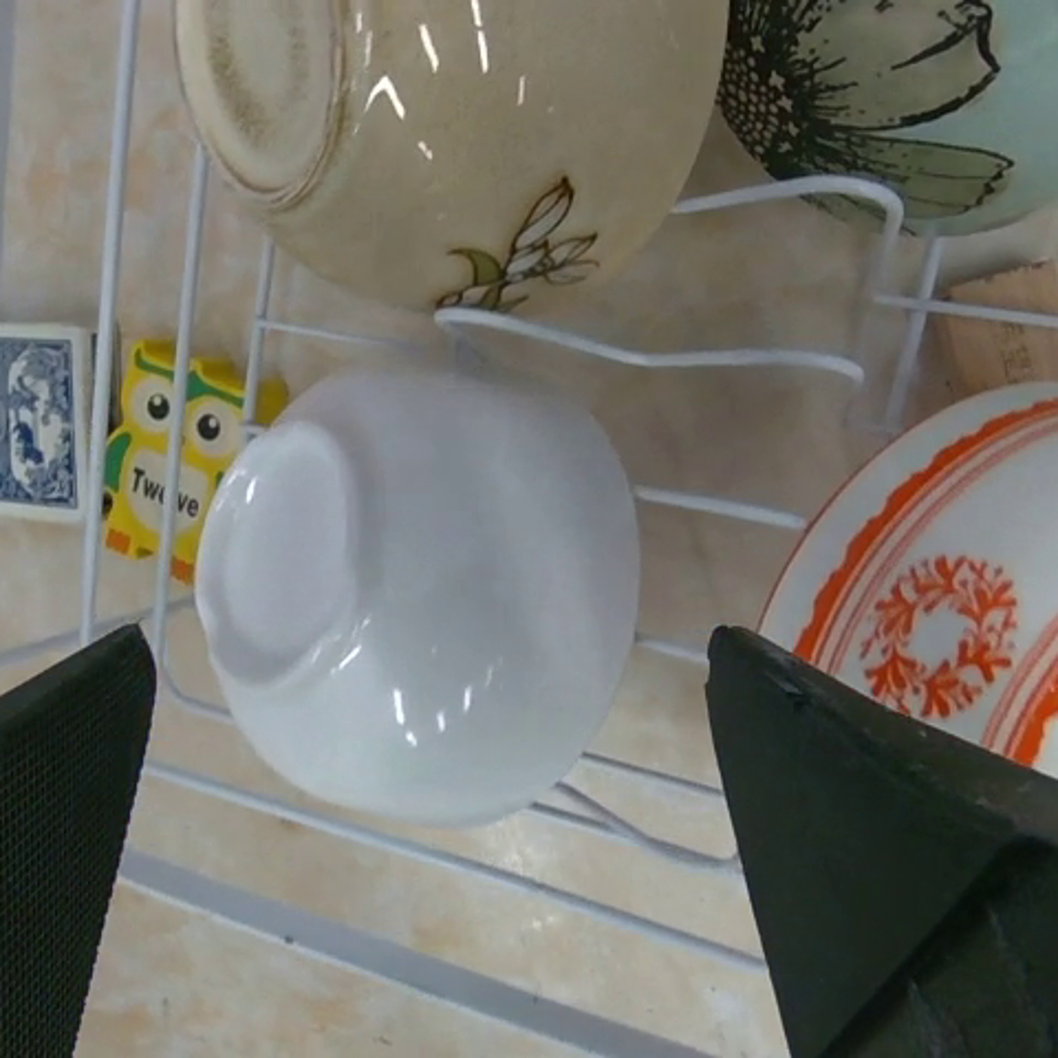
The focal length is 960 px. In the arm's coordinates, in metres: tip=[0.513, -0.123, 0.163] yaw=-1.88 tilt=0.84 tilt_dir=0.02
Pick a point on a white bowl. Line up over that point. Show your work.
White bowl: at (417, 583)
Spot straight below the gripper: (489, 618)
Gap right in the picture ≈ -0.013 m
Gap up in the picture ≈ 0.006 m
Picture right, in the arm's axes = (cos(yaw), sin(yaw)) = (cos(-1.88), sin(-1.88)) = (-0.304, -0.953)
Picture up, in the arm's axes = (-sin(yaw), cos(yaw)) = (0.953, -0.304)
Move = gap right · picture right + gap up · picture up = -0.013 · (-0.304, -0.953) + 0.006 · (0.953, -0.304) = (0.010, 0.011) m
Target = tip + move = (0.513, -0.123) + (0.010, 0.011) = (0.523, -0.112) m
Distance to move = √(0.010² + 0.011²) = 0.015 m
Lined up before moving (within 0.02 m)? 0.015 < 0.02, so yes
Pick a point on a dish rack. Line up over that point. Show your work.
Dish rack: at (574, 810)
Spot straight below the gripper: (489, 618)
Gap right in the picture ≈ -0.004 m
Gap up in the picture ≈ -0.079 m
Picture right, in the arm's axes = (cos(yaw), sin(yaw)) = (cos(-1.88), sin(-1.88)) = (-0.304, -0.953)
Picture up, in the arm's axes = (-sin(yaw), cos(yaw)) = (0.953, -0.304)
Move = gap right · picture right + gap up · picture up = -0.004 · (-0.304, -0.953) + (-0.079) · (0.953, -0.304) = (-0.074, 0.028) m
Target = tip + move = (0.513, -0.123) + (-0.074, 0.028) = (0.439, -0.095) m
Distance to move = √((-0.074)² + 0.028²) = 0.079 m
Lined up before moving (within 0.02 m)? 0.079 ≥ 0.02, so no
